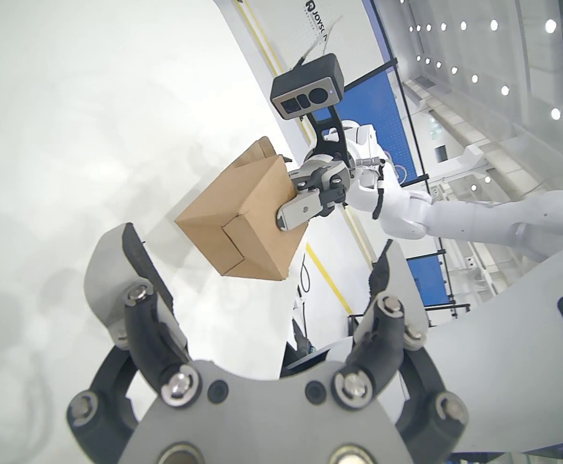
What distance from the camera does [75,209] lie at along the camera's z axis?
0.18 metres

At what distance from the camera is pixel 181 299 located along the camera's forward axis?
0.822ft

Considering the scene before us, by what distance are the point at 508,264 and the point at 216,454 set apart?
19.549 feet

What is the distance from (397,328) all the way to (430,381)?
0.057 ft

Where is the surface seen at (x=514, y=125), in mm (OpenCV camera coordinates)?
(4377, -2000, 4105)

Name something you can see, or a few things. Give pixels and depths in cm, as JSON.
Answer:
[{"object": "brown carton", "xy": [244, 214], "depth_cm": 15.9}]

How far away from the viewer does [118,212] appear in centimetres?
21.2

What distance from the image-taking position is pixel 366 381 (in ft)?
0.19

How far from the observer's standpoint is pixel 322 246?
7.891ft

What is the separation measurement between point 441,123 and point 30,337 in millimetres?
6591

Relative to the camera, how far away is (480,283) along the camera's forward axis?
425.7 cm

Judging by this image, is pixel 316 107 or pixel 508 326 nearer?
pixel 316 107

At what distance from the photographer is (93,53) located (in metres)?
0.22

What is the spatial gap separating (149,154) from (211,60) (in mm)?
296

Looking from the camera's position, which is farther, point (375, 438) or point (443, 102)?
point (443, 102)

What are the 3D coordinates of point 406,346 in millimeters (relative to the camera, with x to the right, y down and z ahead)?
(44, 40, 80)

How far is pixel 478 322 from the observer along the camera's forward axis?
15.02 inches

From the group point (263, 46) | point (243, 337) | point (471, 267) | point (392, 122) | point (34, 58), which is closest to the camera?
point (34, 58)
